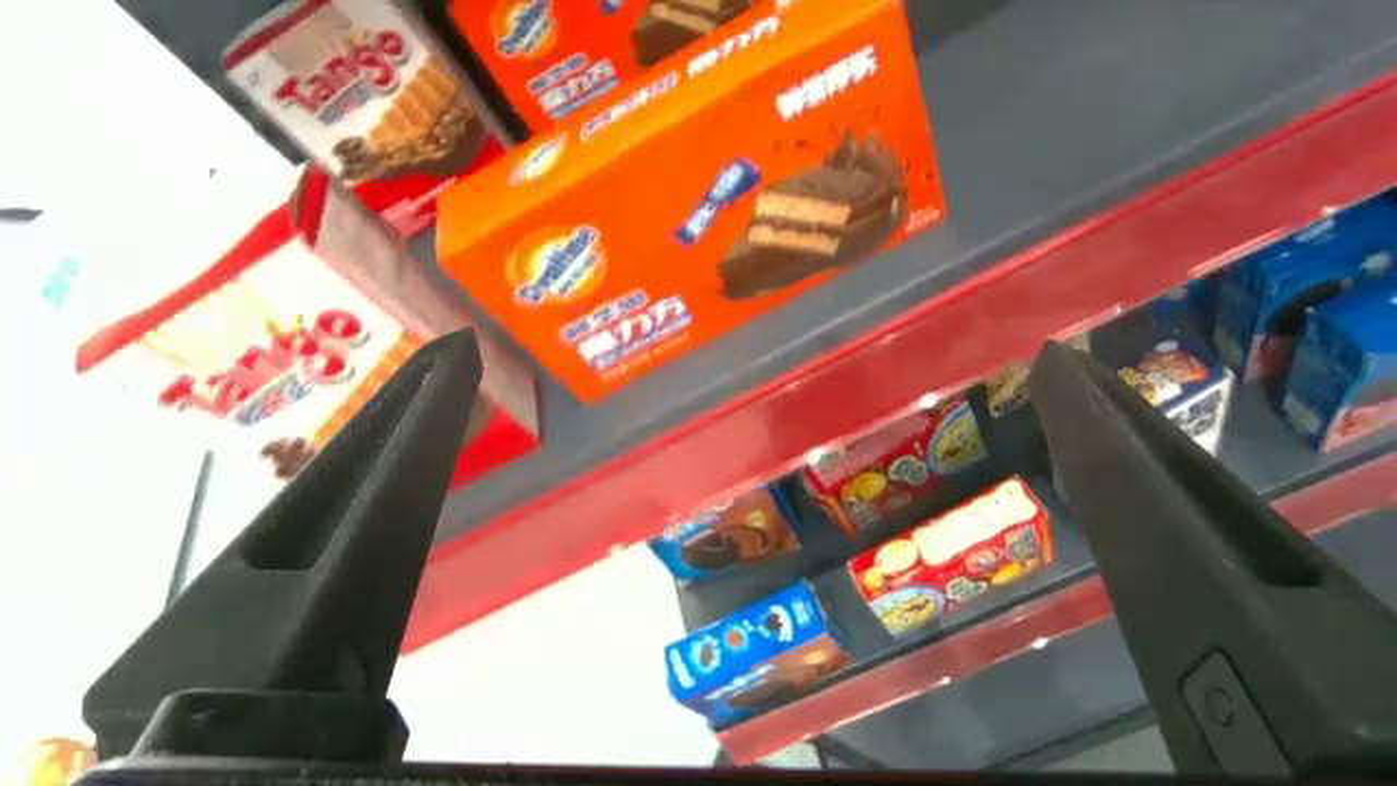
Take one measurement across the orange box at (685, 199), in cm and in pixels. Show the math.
True size ≈ 16.5 cm
Opposite edges: (486, 306), (915, 76)
Apparent size = sqrt((915 - 486)^2 + (306 - 76)^2) = 487 px
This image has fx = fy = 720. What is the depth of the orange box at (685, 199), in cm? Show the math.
Distance = focal length * true size / apparent size = 720 * 16.5 / 487 = 24.4 cm
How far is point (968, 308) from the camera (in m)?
0.271
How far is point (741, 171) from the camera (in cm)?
24.0
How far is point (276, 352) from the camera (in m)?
0.235
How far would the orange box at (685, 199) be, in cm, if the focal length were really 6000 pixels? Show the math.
Distance = focal length * true size / apparent size = 6000 * 16.5 / 487 = 203.3 cm
